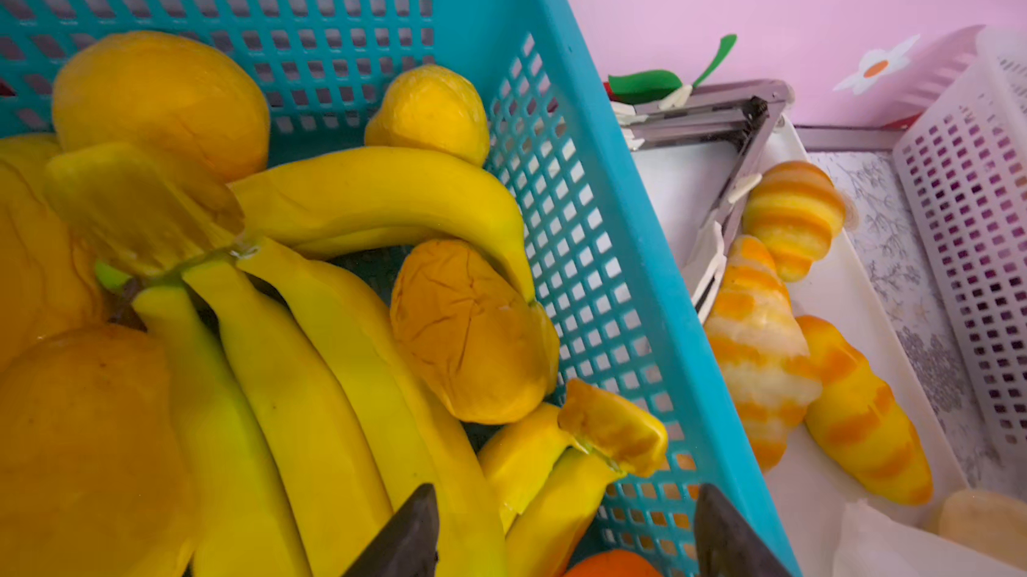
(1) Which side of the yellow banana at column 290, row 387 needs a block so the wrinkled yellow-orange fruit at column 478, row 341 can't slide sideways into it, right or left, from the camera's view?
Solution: right
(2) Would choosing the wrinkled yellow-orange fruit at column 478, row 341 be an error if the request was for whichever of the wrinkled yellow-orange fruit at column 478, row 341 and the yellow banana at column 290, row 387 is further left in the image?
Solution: yes
